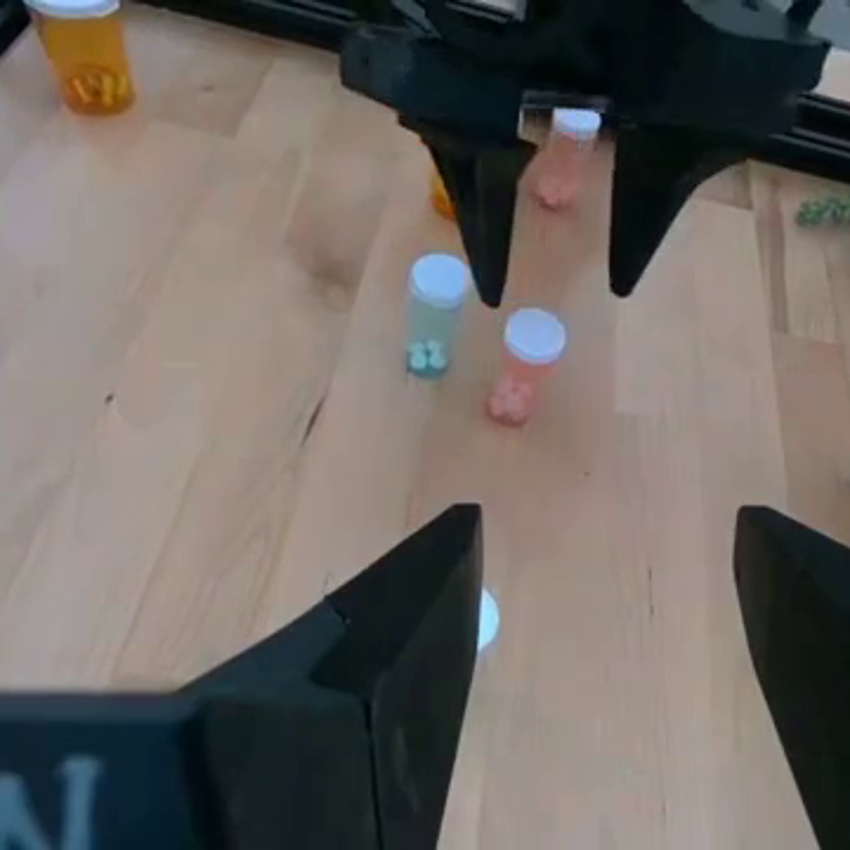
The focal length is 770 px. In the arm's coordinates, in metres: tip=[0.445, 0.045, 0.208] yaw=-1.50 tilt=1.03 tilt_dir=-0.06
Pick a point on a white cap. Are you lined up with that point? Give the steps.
White cap: pixel (534, 329)
Going straight down, the gripper lands at: (445, 826)
Gap right in the image ≈ 0.017 m
Gap up in the image ≈ 0.183 m
Image right, in the arm's axes = (cos(yaw), sin(yaw)) = (cos(-1.50), sin(-1.50)) = (0.071, -0.997)
Image up, in the arm's axes = (-sin(yaw), cos(yaw)) = (0.997, 0.071)
Move = gap right · image right + gap up · image up = 0.017 · (0.071, -0.997) + 0.183 · (0.997, 0.071) = (0.184, -0.004) m
Goal = tip + move = (0.445, 0.045) + (0.184, -0.004) = (0.629, 0.041) m
Length of the move = √(0.184² + (-0.004)²) = 0.184 m
Lined up (within 0.02 m)? 0.184 ≥ 0.02, so no
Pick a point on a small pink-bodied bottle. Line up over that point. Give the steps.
Small pink-bodied bottle: pixel (563, 157)
Going straight down, the gripper lands at: (445, 826)
Gap right in the image ≈ 0.036 m
Gap up in the image ≈ 0.342 m
Image right, in the arm's axes = (cos(yaw), sin(yaw)) = (cos(-1.50), sin(-1.50)) = (0.071, -0.997)
Image up, in the arm's axes = (-sin(yaw), cos(yaw)) = (0.997, 0.071)
Move = gap right · image right + gap up · image up = 0.036 · (0.071, -0.997) + 0.342 · (0.997, 0.071) = (0.344, -0.012) m
Goal = tip + move = (0.445, 0.045) + (0.344, -0.012) = (0.789, 0.033) m
Length of the move = √(0.344² + (-0.012)²) = 0.344 m
Lined up to begin with (within 0.02 m)? 0.344 ≥ 0.02, so no
